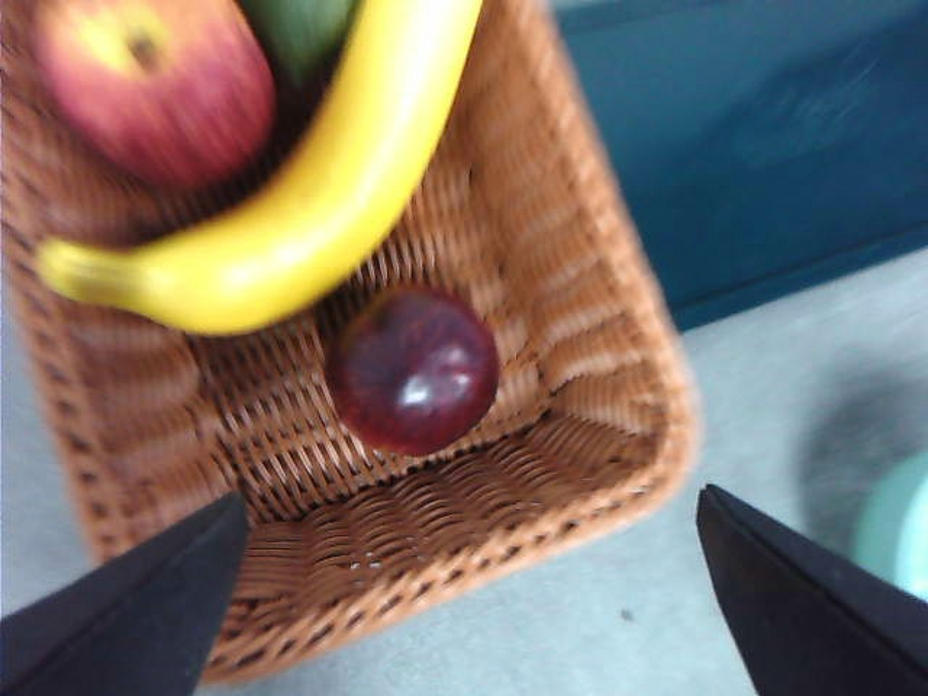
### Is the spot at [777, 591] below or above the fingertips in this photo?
Below.

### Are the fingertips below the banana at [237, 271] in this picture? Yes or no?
Yes.

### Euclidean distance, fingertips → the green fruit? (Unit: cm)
18.8 centimetres.

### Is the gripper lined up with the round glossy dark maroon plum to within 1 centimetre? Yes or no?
No.

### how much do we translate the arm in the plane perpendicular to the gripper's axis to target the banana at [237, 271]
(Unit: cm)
Left: 7.8 centimetres, up: 1.9 centimetres.

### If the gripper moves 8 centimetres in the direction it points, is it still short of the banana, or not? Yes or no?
Yes.

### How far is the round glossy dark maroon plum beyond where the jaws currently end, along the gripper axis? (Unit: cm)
8.7 centimetres.

